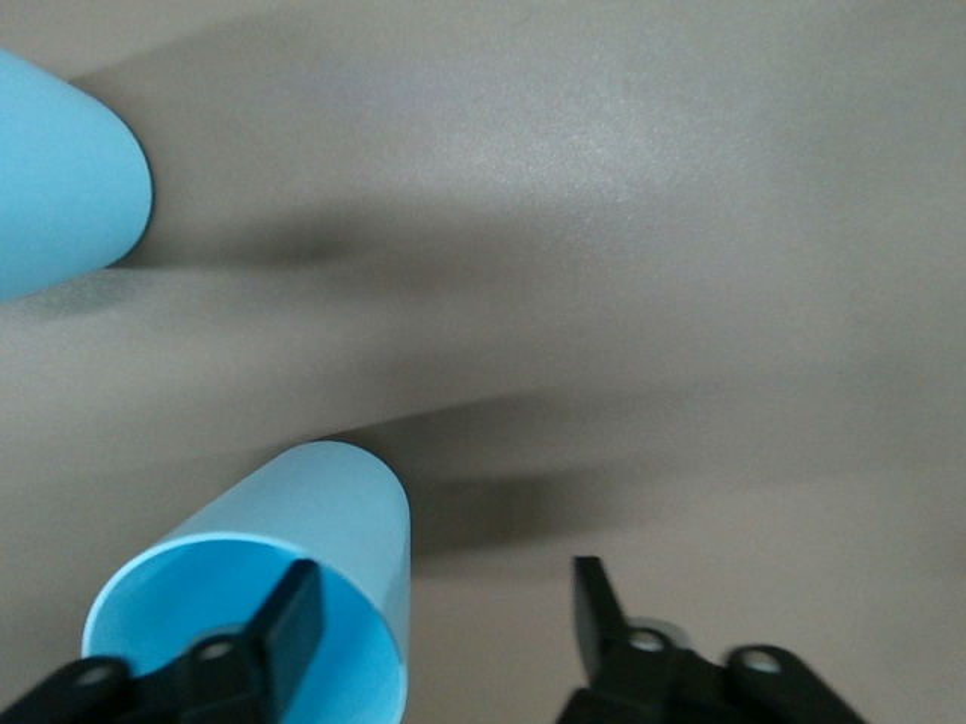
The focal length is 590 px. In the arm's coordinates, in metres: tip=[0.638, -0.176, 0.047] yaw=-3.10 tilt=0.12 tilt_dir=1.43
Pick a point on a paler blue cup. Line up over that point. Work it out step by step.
Paler blue cup: pixel (326, 504)
Spot straight below the gripper: (459, 487)
Offset right in the picture ≈ -0.033 m
Offset up in the picture ≈ 0.021 m (measured parallel to the ground, though from here the point appears below the landing spot)
Picture right, in the arm's axes = (cos(yaw), sin(yaw)) = (cos(-3.10), sin(-3.10)) = (-0.999, -0.042)
Picture up, in the arm's axes = (-sin(yaw), cos(yaw)) = (0.042, -0.999)
Move = offset right * picture right + offset up * picture up = -0.033 * (-0.999, -0.042) + 0.021 * (0.042, -0.999) = (0.034, -0.020) m
Goal = tip + move = (0.638, -0.176) + (0.034, -0.020) = (0.672, -0.196) m
Length of the move = sqrt(0.034^2 + (-0.020)^2) = 0.039 m
Lined up before moving (within 0.02 m)? 0.039 >= 0.02, so no
